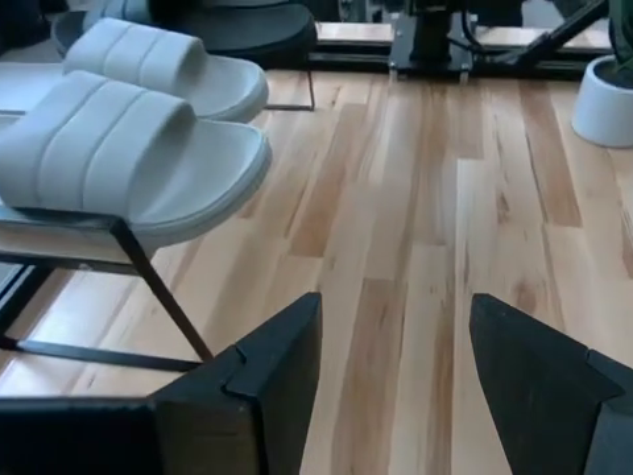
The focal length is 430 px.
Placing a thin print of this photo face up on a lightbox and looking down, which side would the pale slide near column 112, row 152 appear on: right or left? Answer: left
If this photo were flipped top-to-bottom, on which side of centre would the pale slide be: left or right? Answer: left
